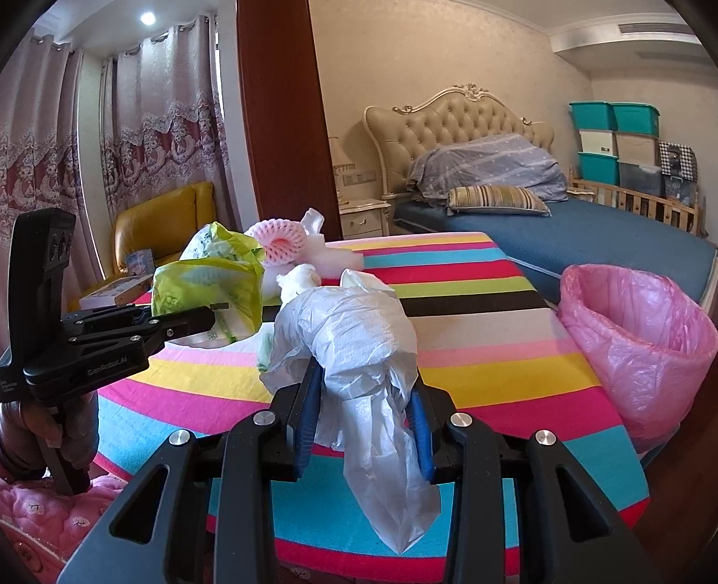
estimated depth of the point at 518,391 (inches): 7.3
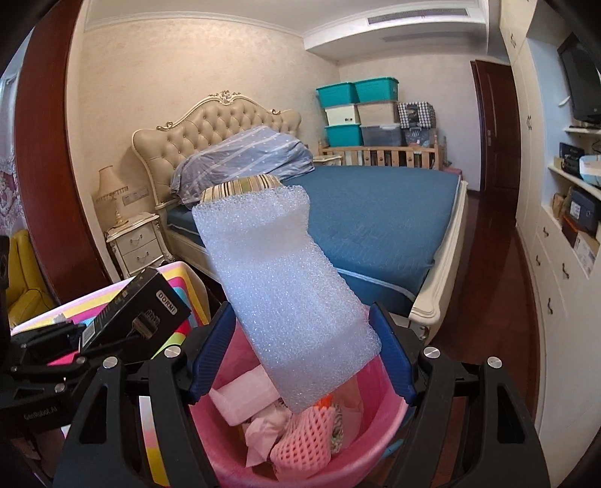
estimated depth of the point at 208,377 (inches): 2.9
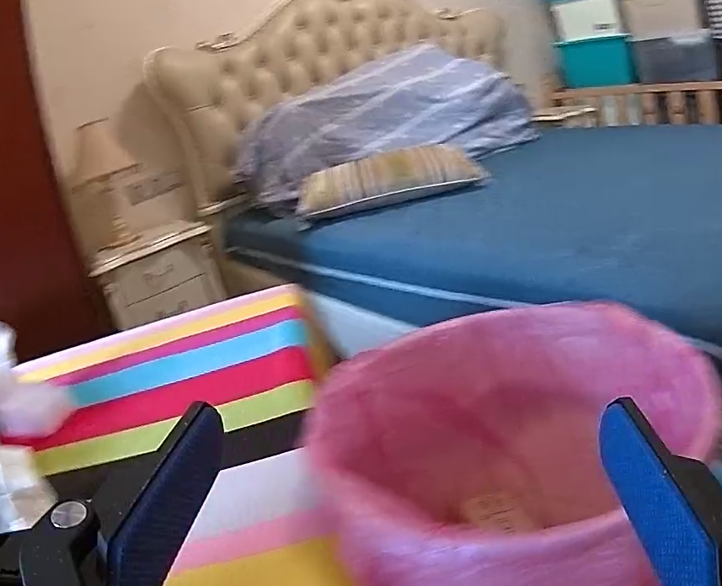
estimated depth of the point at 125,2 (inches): 72.3
